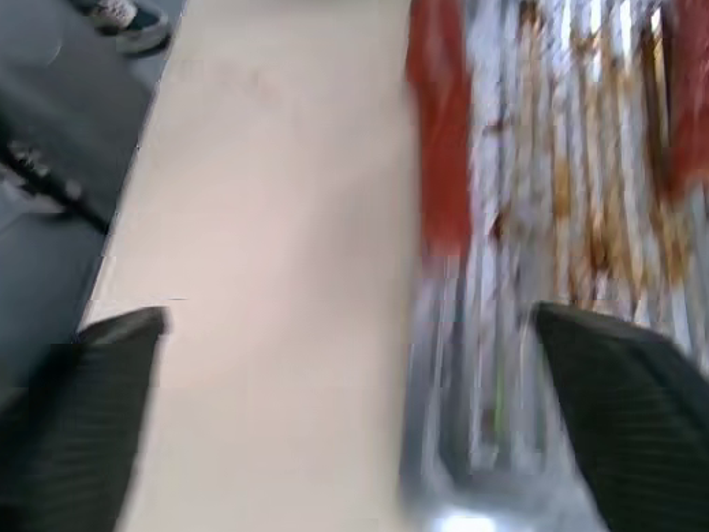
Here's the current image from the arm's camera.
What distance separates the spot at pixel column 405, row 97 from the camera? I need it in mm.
I'd estimate 200 mm.
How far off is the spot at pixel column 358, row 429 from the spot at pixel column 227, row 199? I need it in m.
approx 0.085 m
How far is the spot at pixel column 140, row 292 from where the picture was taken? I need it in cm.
Approximately 16.0 cm.
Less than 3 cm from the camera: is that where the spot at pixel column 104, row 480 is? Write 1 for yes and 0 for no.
0
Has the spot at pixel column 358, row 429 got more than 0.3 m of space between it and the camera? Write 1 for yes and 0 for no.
0
